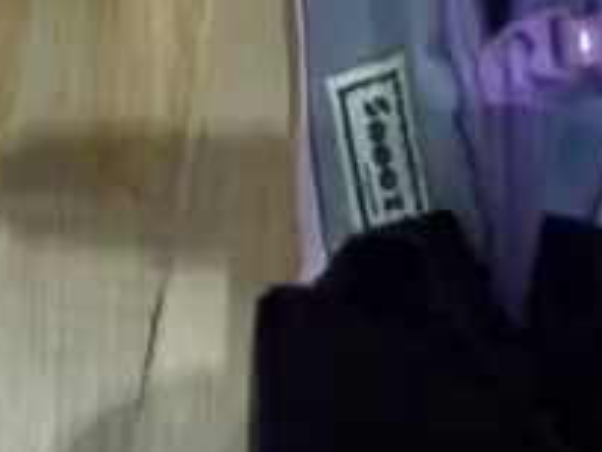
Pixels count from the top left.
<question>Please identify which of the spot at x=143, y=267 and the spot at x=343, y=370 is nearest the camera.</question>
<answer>the spot at x=343, y=370</answer>
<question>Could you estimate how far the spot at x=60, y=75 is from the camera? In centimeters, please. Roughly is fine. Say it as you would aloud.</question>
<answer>twenty-eight centimetres</answer>
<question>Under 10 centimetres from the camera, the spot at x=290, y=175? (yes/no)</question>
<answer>no</answer>
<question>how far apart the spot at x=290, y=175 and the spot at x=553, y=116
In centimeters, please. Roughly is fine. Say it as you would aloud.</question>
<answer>ten centimetres</answer>
